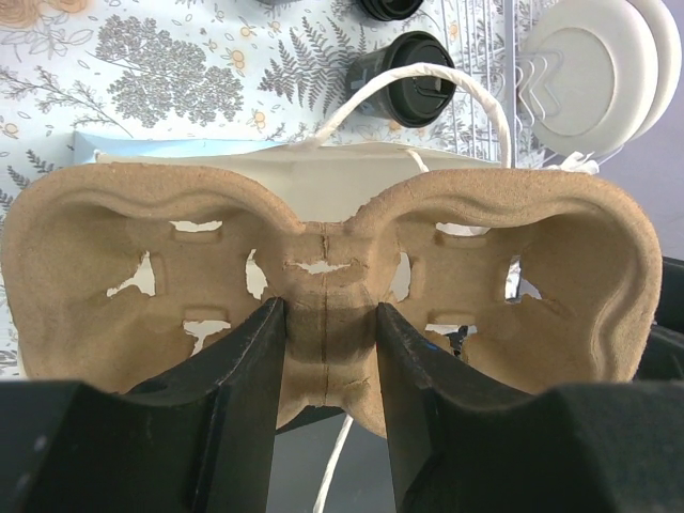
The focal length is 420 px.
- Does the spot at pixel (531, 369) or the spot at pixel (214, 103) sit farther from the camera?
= spot at pixel (214, 103)
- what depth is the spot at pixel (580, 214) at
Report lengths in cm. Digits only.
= 13.2
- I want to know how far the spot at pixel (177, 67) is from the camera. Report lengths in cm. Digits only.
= 38.1
